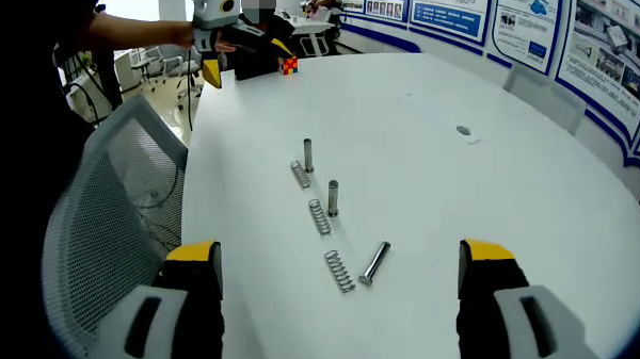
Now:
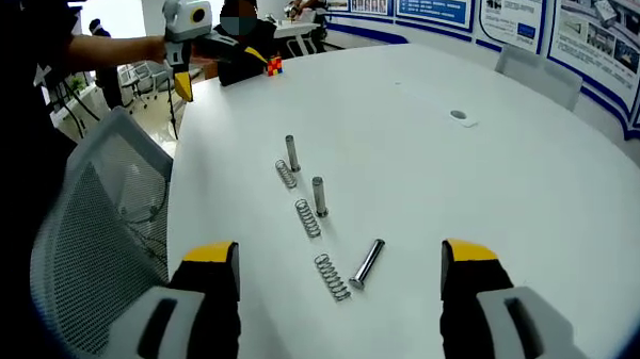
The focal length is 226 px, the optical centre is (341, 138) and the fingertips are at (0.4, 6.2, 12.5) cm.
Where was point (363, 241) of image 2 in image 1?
[370, 242]
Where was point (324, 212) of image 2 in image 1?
[335, 212]
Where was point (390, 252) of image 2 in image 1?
[396, 253]
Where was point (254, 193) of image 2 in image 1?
[268, 189]
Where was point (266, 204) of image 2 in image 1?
[279, 200]
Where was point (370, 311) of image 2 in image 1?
[376, 305]
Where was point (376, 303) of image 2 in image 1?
[381, 298]
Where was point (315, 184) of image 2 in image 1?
[331, 187]
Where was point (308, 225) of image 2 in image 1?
[320, 223]
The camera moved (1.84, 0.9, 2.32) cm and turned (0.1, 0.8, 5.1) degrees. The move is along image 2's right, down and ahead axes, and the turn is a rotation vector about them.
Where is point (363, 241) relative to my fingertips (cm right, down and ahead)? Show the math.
Same point in image 1: (370, 242)
Lens distortion: too large to triangulate
Depth by eye ≈ 23.2 cm
Right of the camera ≈ 2.5 cm
Down from the camera ≈ 11.5 cm
From the fingertips = (right, down, depth) - fingertips = (2.5, 11.5, 23.2) - (0.4, 6.2, 12.5) = (2.1, 5.3, 10.7) cm
Would closing now pinch that exact spot? no
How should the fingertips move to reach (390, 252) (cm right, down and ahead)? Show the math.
Same point in image 1: (396, 253)
Lens distortion: too large to triangulate
Depth by eye ≈ 21.8 cm
Right of the camera ≈ 5.4 cm
Down from the camera ≈ 12.3 cm
From the fingertips = (right, down, depth) - fingertips = (5.4, 12.3, 21.8) - (0.4, 6.2, 12.5) = (5.0, 6.1, 9.3) cm
Would closing now pinch that exact spot? no
